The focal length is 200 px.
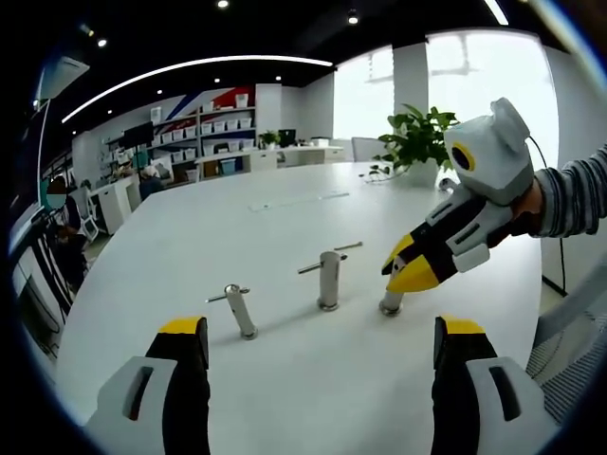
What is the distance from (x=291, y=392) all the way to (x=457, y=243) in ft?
0.60

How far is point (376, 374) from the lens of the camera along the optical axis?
0.14 meters

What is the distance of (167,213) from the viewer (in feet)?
1.58

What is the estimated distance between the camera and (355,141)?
1.57 meters

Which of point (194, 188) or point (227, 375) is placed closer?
point (227, 375)

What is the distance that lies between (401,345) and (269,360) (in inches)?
4.91

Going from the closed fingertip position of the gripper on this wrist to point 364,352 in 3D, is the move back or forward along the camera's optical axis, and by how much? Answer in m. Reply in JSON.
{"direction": "forward", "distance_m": 0.043}

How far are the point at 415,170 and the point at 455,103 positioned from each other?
2.12 m

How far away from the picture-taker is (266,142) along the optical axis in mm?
3007

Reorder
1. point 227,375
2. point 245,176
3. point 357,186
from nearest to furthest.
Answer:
point 227,375
point 357,186
point 245,176

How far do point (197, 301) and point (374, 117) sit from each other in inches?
146.12

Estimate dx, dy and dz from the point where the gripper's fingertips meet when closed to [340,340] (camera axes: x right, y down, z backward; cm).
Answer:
(1.9, 4.5, -5.6)

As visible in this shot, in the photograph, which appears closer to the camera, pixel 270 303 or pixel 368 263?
pixel 270 303

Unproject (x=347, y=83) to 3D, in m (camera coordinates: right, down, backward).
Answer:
(0.637, -3.080, -3.319)

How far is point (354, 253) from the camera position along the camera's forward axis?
31.0 cm

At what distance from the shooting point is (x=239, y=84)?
4.00 m

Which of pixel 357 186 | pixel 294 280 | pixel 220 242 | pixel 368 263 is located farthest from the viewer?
pixel 357 186

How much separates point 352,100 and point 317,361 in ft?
14.11

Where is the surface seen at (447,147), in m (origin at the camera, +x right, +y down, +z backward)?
(0.119, -0.077, -0.144)

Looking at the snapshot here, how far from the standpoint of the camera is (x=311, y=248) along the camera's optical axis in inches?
12.73

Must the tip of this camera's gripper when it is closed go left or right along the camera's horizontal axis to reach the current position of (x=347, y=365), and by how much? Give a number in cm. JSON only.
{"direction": "right", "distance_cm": 2.3}

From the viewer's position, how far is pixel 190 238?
35.1 centimetres

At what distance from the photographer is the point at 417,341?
0.16 meters

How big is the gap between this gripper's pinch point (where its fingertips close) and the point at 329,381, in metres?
0.07

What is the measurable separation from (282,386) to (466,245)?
0.19 meters

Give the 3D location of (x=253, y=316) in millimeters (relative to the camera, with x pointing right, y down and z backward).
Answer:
(-68, 91, -197)

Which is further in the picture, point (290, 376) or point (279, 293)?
point (279, 293)
